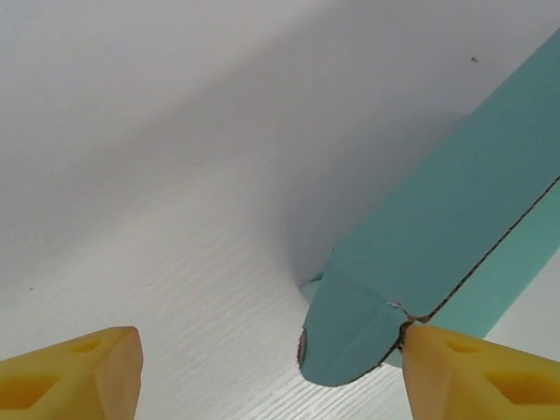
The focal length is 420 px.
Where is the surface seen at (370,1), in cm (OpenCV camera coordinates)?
(5.4, -12.4, 24.8)

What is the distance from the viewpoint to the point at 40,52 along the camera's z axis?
0.20 metres

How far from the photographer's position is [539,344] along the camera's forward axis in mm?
266

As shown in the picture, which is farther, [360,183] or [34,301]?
[360,183]

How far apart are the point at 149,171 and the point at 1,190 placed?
0.07 m

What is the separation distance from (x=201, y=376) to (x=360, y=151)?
14.8 cm

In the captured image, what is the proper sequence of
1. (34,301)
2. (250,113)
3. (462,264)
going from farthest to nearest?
(250,113) → (34,301) → (462,264)

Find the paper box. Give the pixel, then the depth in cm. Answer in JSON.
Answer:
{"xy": [346, 337], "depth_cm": 12.0}

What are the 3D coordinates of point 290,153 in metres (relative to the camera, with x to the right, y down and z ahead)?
(0.006, -0.031, 0.231)

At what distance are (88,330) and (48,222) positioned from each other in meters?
0.06

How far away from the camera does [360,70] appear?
244mm

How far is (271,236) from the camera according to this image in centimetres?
22.7

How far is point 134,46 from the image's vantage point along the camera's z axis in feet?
0.69

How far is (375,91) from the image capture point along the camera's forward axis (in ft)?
0.81

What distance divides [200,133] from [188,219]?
0.150ft

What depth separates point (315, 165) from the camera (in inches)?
9.24

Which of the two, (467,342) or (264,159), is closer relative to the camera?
(467,342)

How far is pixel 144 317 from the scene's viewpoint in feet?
0.68
